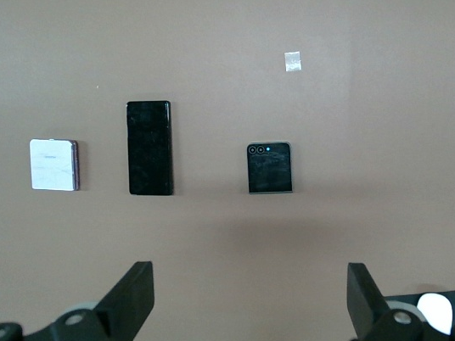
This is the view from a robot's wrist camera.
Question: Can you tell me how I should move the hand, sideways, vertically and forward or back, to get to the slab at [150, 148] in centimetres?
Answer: 19.3 left, 2.5 up, 38.9 forward

